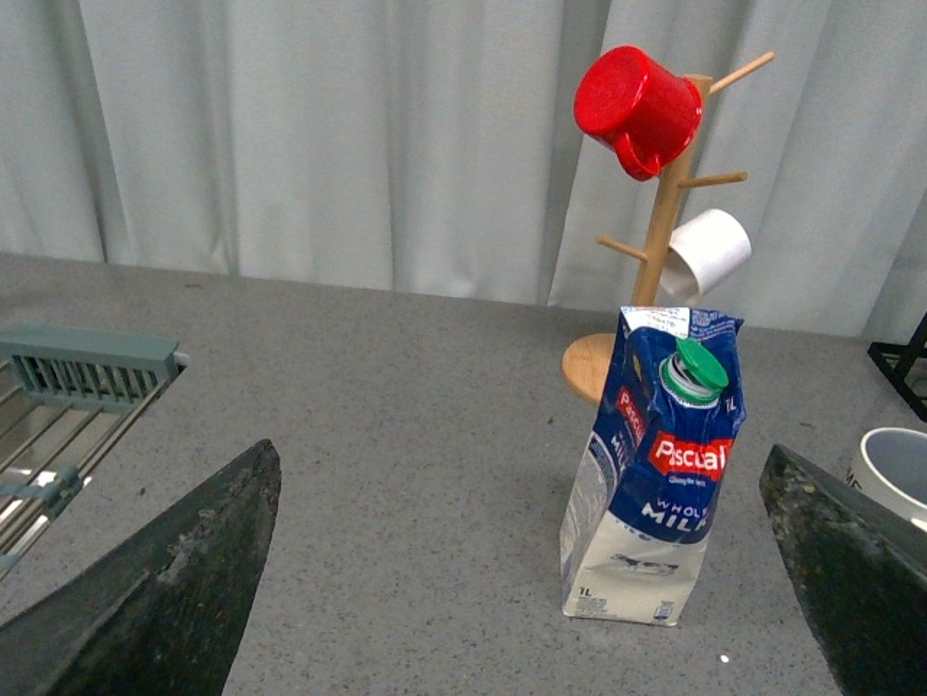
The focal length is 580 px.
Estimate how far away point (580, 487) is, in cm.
39.2
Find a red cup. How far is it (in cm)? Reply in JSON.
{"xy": [642, 109], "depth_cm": 39.8}
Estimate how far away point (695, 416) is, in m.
0.280
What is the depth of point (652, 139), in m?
0.422
